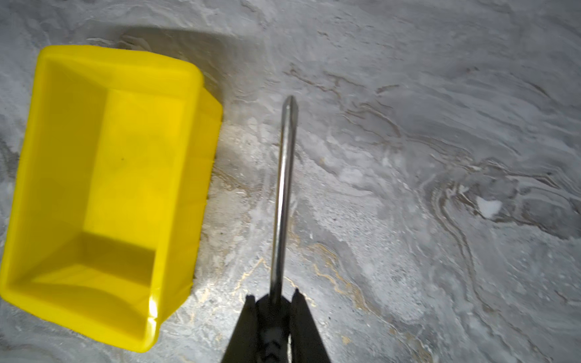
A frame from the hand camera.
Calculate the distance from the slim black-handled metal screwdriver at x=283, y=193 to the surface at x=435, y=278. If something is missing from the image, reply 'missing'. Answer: ~22.7 centimetres
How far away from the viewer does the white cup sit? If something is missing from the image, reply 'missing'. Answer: missing
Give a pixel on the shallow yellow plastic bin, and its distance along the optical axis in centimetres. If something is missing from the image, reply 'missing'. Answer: x=115, y=59, 20.1 centimetres
